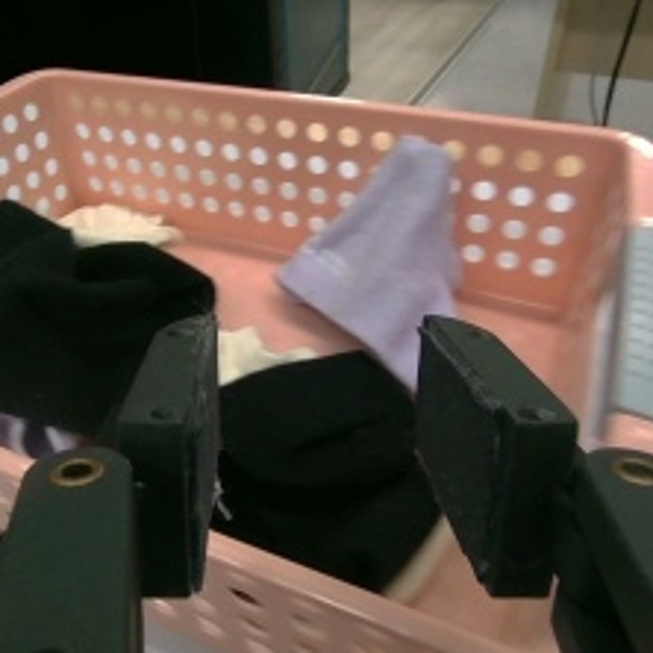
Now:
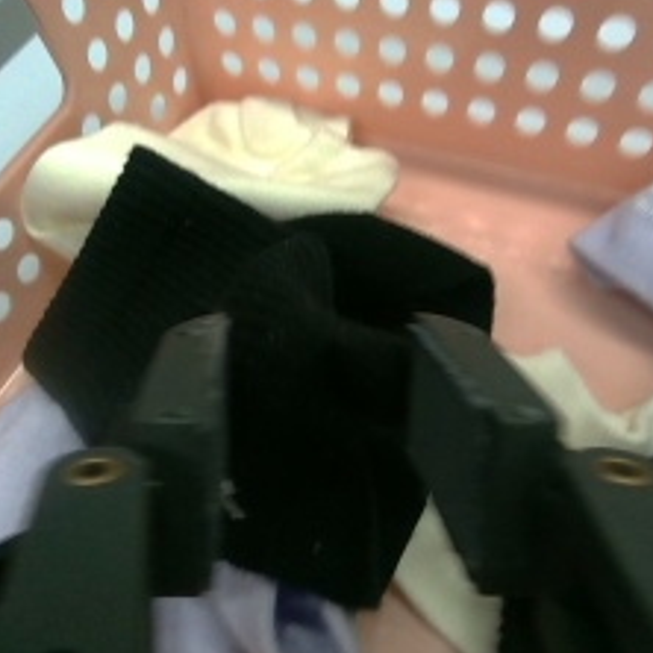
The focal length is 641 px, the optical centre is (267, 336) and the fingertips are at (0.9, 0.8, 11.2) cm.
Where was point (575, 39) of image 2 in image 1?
[270, 164]
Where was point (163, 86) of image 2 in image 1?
[47, 193]
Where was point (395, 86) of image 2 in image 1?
[188, 196]
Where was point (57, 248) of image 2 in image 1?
out of view
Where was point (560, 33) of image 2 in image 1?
[262, 161]
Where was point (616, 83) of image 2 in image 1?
[297, 189]
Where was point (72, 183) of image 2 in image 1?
out of view
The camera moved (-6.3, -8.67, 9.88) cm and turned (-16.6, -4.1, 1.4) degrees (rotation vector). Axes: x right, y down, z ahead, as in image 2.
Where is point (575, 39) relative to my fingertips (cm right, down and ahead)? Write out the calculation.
Same point in image 1: (270, 164)
Lens distortion: small
Corrected for the turn = (270, 164) rotated by (16.6, 4.1, -1.4) degrees = (313, -60)
Parallax in x = 313 - 575 = -262 px
Pixels from centre = 313 - 267 = 46 px
Depth = (focal length * move right - pixels from centre * move ahead) / parallax = (641 * (-6.3) - 46 * 9.88) / (-262) = (-4038.3 - 454.48) / (-262) = -4492.78 / (-262) = 17.1 cm
Right of the camera = (x - centre x) * depth / focal length = (575 - 267) * 17.1 / 641 = 8.2 cm
Down from the camera = (y - centre y) * depth / focal length = (39 - 336) * 17.1 / 641 = -7.9 cm
Offset = (right, down, depth) - fingertips = (8.2, -7.9, 17.1) - (0.9, 0.8, 11.2) = (7.3, -8.7, 5.9) cm
Would closing now pinch that exact spot? no
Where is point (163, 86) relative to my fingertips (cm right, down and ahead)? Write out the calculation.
Same point in image 1: (47, 193)
Lens distortion: small
Corrected for the turn = (47, 193) rotated by (16.6, 4.1, -1.4) degrees = (69, -10)
Parallax in y = -10 - 86 = -96 px
Pixels from centre = -10 - 336 = -346 px
Depth = (focal length * move down - pixels from centre * move ahead) / parallax = (641 * (-8.67) - (-346) * 9.88) / (-96) = (-5557.47 - (-3418.48)) / (-96) = -2138.99 / (-96) = 22.3 cm
Right of the camera = (x - centre x) * depth / focal length = (163 - 267) * 22.3 / 641 = -3.6 cm
Down from the camera = (y - centre y) * depth / focal length = (86 - 336) * 22.3 / 641 = -8.7 cm
Offset = (right, down, depth) - fingertips = (-3.6, -8.7, 22.3) - (0.9, 0.8, 11.2) = (-4.5, -9.5, 11.1) cm
Would closing now pinch that exact spot? no
